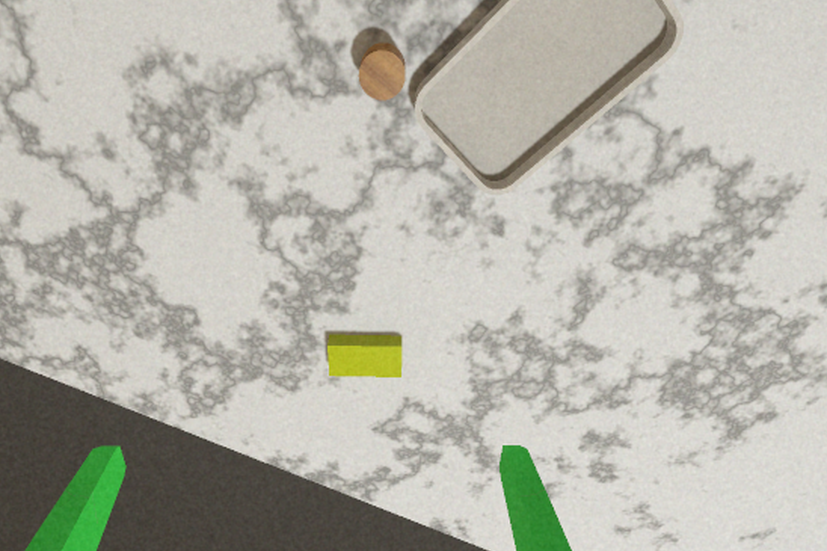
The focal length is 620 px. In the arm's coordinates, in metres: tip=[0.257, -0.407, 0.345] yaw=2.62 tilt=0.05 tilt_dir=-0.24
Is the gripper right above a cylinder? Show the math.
Cylinder: at (382, 71)
Where the gripper would land: (370, 96)
Offset right in the picture ≈ 0.007 m
Offset up in the picture ≈ 0.014 m
Picture right, in the arm's axes = (cos(yaw), sin(yaw)) = (cos(2.62), sin(2.62)) = (-0.867, 0.498)
Picture up, in the arm's axes = (-sin(yaw), cos(yaw)) = (-0.498, -0.867)
Move = offset right × picture right + offset up × picture up = 0.007 × (-0.867, 0.498) + 0.014 × (-0.498, -0.867) = (-0.013, -0.009) m
Goal = tip + move = (0.257, -0.407) + (-0.013, -0.009) = (0.244, -0.416) m
Distance to move = √((-0.013)² + (-0.009)²) = 0.016 m
Lined up (within 0.02 m)? 0.016 < 0.02, so yes
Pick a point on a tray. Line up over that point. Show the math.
Tray: at (544, 74)
Where the gripper would land: (370, 96)
Offset right in the picture ≈ 0.105 m
Offset up in the picture ≈ 0.010 m
Picture right, in the arm's axes = (cos(yaw), sin(yaw)) = (cos(2.62), sin(2.62)) = (-0.867, 0.498)
Picture up, in the arm's axes = (-sin(yaw), cos(yaw)) = (-0.498, -0.867)
Move = offset right × picture right + offset up × picture up = 0.105 × (-0.867, 0.498) + 0.010 × (-0.498, -0.867) = (-0.096, 0.044) m
Goal = tip + move = (0.257, -0.407) + (-0.096, 0.044) = (0.161, -0.363) m
Distance to move = √((-0.096)² + 0.044²) = 0.106 m
Lined up before the move (within 0.02 m)? 0.106 ≥ 0.02, so no
